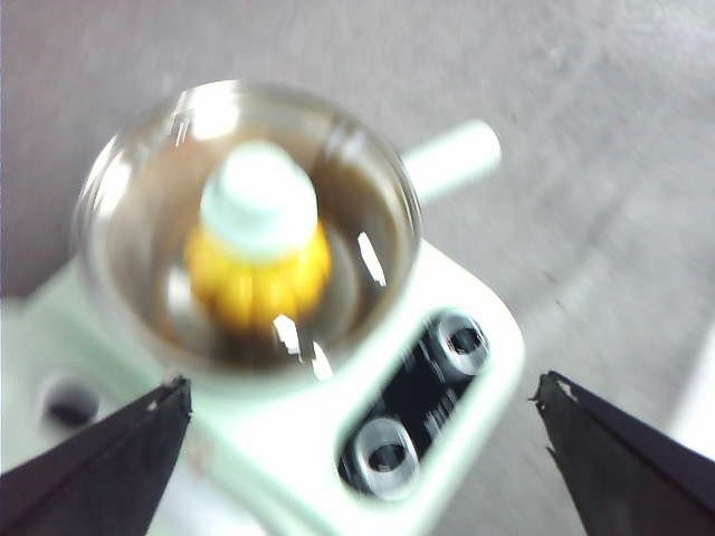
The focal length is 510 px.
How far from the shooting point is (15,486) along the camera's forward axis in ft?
0.255

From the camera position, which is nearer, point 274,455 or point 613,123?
point 274,455

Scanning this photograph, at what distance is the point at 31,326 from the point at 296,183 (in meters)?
0.159

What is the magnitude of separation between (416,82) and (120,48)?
0.258 meters

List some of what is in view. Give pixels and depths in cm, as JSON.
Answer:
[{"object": "lid", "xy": [251, 213], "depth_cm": 21.0}]

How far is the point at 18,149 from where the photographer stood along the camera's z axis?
15.09 inches

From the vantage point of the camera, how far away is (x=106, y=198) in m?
0.232

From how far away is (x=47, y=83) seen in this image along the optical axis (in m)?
0.407

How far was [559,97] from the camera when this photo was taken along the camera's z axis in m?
0.495

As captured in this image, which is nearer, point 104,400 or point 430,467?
point 104,400

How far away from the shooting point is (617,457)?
8.9 centimetres

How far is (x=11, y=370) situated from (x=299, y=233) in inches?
6.27

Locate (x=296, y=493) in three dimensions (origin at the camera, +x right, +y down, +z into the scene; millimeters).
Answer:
(-38, 122, 277)

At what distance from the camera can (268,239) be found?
0.716ft

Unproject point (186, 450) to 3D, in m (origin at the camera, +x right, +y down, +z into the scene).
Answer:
(-0.098, 0.099, 0.276)

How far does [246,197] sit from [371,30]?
1.143 feet

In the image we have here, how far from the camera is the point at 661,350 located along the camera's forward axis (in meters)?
0.414
